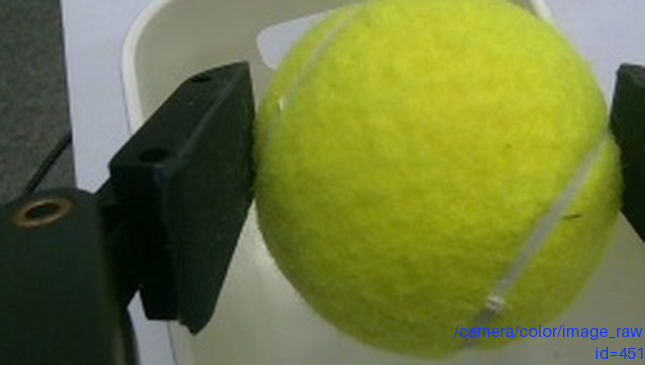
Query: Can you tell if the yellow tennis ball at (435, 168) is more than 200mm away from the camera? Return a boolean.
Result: false
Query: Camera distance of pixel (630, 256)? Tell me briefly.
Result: Close to 108mm.
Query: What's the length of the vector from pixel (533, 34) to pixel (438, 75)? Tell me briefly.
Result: approx 22mm
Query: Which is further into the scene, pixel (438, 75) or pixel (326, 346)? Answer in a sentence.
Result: Pixel (326, 346) lies farther out.
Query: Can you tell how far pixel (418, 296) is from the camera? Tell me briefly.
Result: Maybe 89mm.
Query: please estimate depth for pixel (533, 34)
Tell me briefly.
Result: Looks like 91mm.
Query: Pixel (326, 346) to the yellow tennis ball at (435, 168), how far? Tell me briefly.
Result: Straight line: 127mm.
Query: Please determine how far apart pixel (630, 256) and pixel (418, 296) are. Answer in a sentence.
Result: The distance is about 53mm.
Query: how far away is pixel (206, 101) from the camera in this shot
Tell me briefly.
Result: Around 94mm.
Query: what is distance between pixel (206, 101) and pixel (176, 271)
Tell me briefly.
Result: ~29mm
